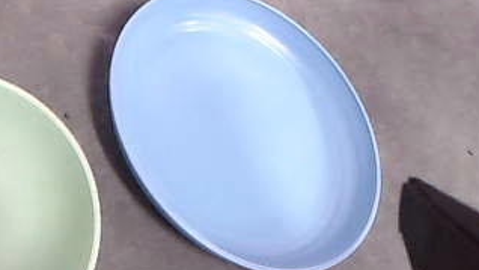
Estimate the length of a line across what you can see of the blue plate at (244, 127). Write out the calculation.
Physical size ~ 19.6 cm
Opposite edges: (143, 5), (344, 257)
Size in pixels = sqrt((344 - 143)**2 + (257 - 5)**2) = 322 px
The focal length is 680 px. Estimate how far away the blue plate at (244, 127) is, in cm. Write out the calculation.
Depth = focal length * physical size / size in pixels = 680 * 19.6 / 322 = 41.4 cm
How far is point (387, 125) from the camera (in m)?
0.53
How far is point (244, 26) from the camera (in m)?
0.50
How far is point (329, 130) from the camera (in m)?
0.48
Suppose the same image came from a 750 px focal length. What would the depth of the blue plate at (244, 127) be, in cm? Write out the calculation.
Depth = focal length * physical size / size in pixels = 750 * 19.6 / 322 = 45.7 cm
